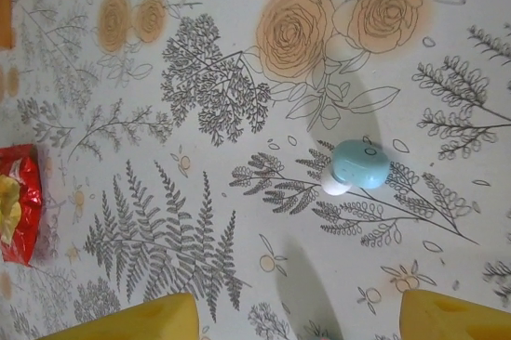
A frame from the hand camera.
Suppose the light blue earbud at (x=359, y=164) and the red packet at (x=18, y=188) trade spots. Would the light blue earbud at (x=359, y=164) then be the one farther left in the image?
yes
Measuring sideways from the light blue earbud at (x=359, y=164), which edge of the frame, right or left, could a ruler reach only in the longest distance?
left
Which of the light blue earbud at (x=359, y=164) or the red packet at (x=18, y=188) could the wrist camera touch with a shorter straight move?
the light blue earbud
